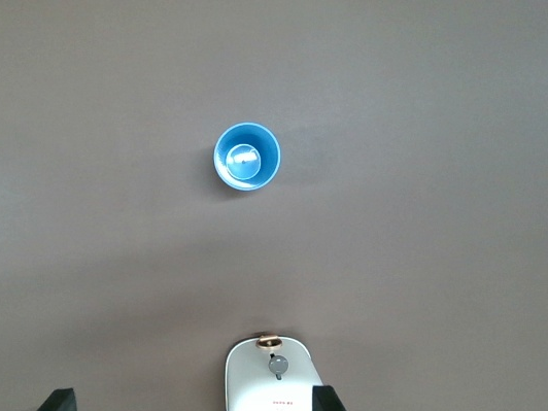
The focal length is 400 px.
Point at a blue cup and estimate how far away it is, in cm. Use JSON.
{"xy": [246, 151], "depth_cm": 57.8}
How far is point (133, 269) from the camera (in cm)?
62.8
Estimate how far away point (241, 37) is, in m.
0.571
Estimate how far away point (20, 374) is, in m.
0.661
